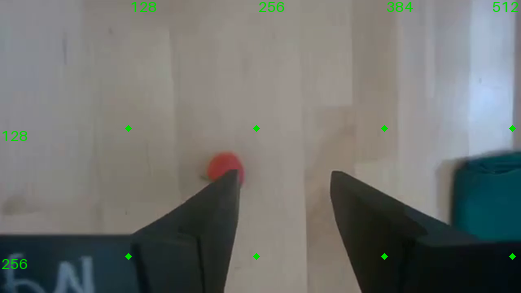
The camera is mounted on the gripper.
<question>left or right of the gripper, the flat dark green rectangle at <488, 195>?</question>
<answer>right</answer>
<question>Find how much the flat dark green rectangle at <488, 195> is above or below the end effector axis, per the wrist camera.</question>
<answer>down by 83mm</answer>
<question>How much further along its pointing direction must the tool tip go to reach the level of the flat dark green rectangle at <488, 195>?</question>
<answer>134mm</answer>
